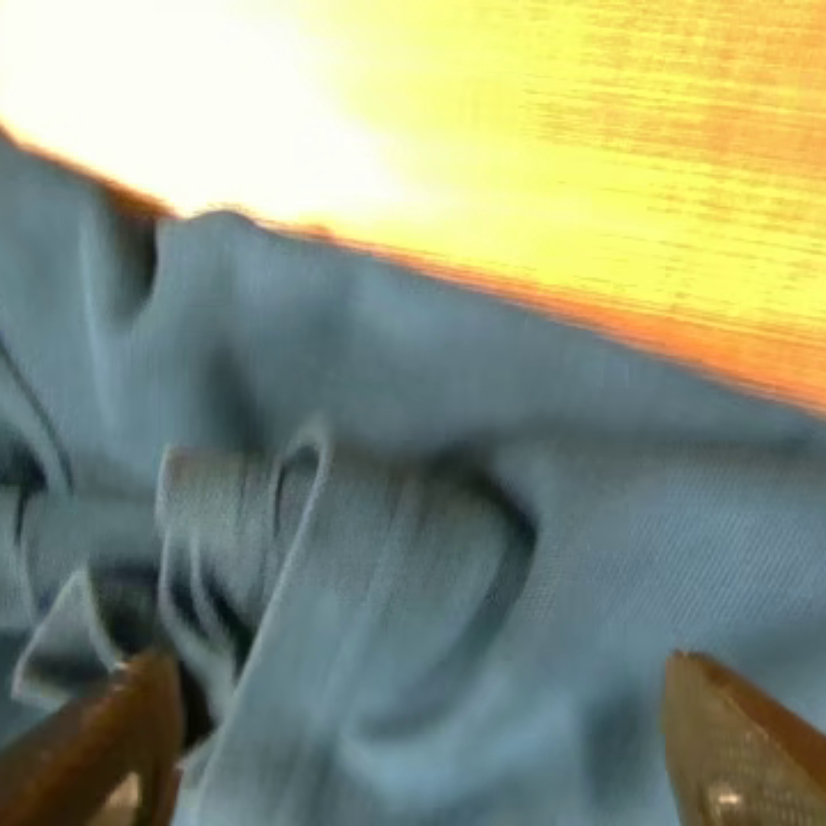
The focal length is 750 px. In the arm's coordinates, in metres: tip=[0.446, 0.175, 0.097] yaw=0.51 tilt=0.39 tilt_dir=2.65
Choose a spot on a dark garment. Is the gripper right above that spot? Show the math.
Dark garment: at (423, 577)
Spot straight below the gripper: (518, 516)
Offset right in the picture: about -0.019 m
Offset up in the picture: about -0.010 m
Picture right, in the arm's axes = (cos(yaw), sin(yaw)) = (cos(0.51), sin(0.51)) = (0.873, 0.488)
Picture up, in the arm's axes = (-sin(yaw), cos(yaw)) = (-0.488, 0.873)
Move = offset right * picture right + offset up * picture up = -0.019 * (0.873, 0.488) + (-0.010) * (-0.488, 0.873) = (-0.012, -0.018) m
Goal = tip + move = (0.446, 0.175) + (-0.012, -0.018) = (0.434, 0.157) m
Distance to move = sqrt((-0.012)^2 + (-0.018)^2) = 0.022 m
Lined up (within 0.02 m)? 0.022 >= 0.02, so no
